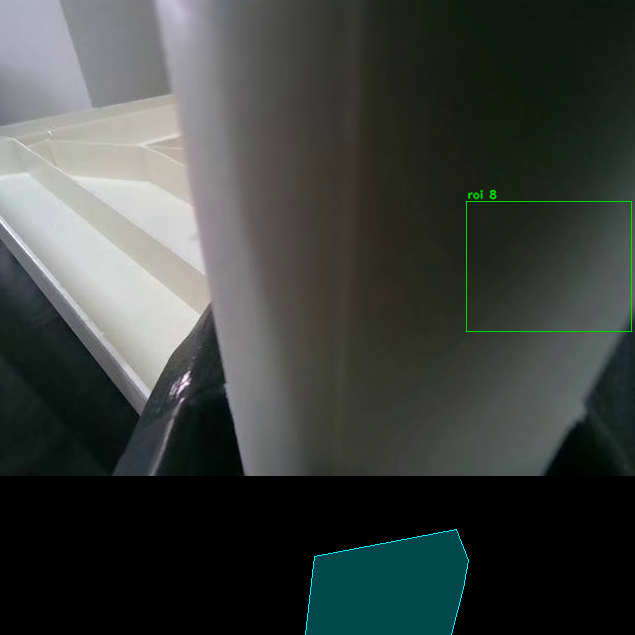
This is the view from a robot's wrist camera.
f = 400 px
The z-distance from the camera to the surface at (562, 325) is 5.9 centimeters.
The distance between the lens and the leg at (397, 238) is 4.9 centimeters.
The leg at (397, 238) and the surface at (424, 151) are 1.1 centimeters apart.
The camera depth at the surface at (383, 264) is 5.1 centimeters.
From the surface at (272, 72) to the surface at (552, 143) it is 3.6 centimeters.
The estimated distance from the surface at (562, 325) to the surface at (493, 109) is 3.5 centimeters.
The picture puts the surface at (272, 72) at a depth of 5.3 centimeters.
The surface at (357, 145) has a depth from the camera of 4.9 centimeters.
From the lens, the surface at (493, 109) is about 4.4 centimeters away.
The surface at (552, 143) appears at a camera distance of 4.6 centimeters.
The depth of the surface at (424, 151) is 4.6 centimeters.
